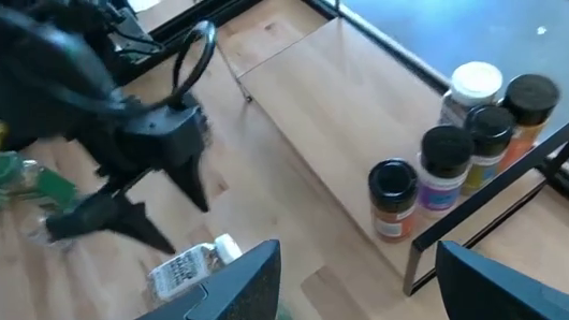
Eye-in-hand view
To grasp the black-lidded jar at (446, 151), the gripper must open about 41 mm.
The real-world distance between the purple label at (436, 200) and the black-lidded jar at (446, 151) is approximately 65 mm.
